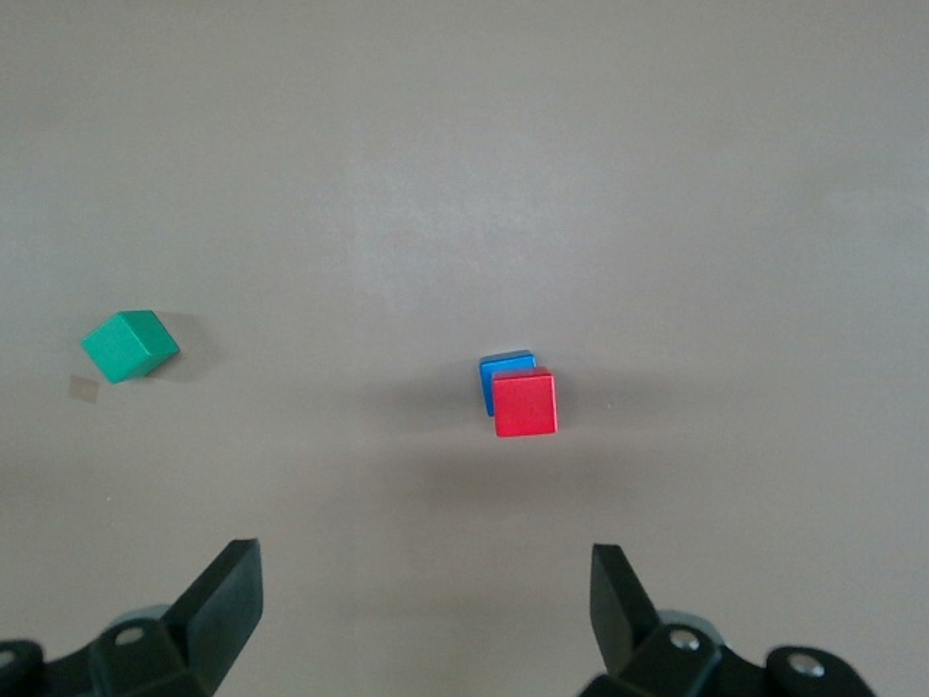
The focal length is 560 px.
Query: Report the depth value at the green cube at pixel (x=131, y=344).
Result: 50.6 centimeters
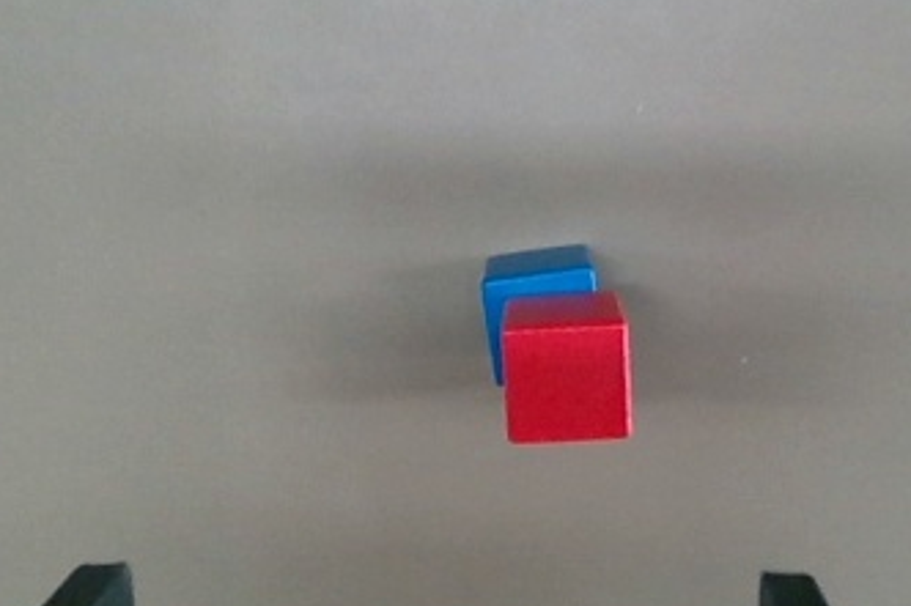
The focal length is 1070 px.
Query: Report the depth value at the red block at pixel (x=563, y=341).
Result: 41.2 centimeters
